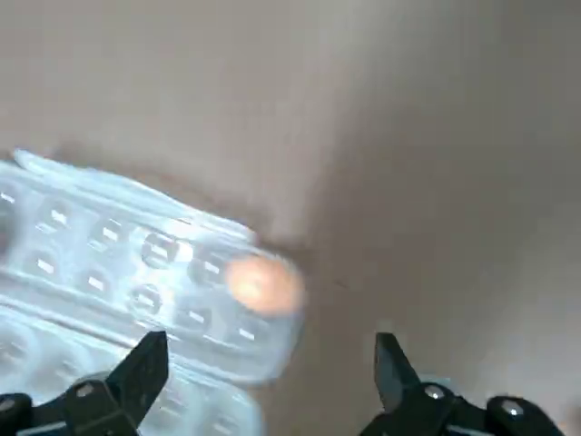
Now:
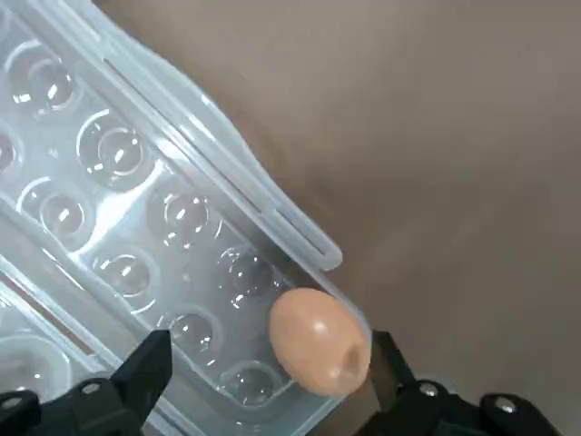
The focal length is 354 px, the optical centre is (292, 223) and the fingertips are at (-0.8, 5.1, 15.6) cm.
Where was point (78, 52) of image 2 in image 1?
[58, 187]
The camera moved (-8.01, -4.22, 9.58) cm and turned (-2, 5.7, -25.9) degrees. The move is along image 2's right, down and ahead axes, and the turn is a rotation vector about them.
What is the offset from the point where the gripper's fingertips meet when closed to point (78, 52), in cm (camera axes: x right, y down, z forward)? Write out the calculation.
Match in image 1: (58, 187)
Lens distortion: small, but the shift is too small to rely on once the turn is undone
Depth by eye ~ 16.9 cm
Right of the camera ~ -10.3 cm
Down from the camera ~ -8.3 cm
Offset = (right, down, depth) - fingertips = (-10.3, -8.3, 16.9) - (-0.8, 5.1, 15.6) = (-9.5, -13.4, 1.3) cm
Between the fingers? no
